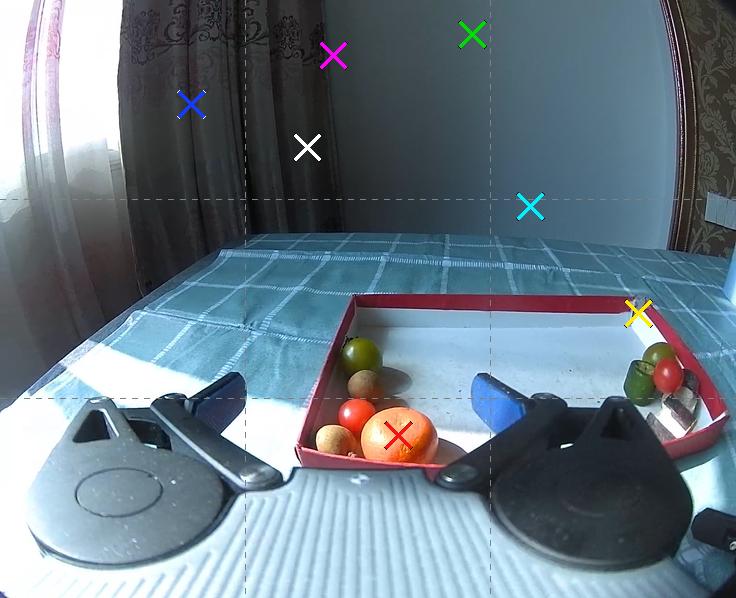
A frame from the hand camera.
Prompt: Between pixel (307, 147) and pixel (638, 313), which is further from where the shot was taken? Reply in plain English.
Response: Of pixel (638, 313) and pixel (307, 147), the one with the larger depth is pixel (307, 147).

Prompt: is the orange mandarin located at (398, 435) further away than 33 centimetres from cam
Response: no

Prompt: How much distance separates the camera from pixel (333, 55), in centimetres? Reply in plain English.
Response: From the viewpoint of this photo, pixel (333, 55) is 108.6 centimetres away.

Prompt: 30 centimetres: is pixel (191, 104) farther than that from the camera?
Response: yes

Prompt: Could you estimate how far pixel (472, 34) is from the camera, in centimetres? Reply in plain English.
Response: Pixel (472, 34) is at a depth of 85.8 centimetres.

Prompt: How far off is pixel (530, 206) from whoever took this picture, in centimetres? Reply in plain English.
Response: Pixel (530, 206) is at a depth of 102.1 centimetres.

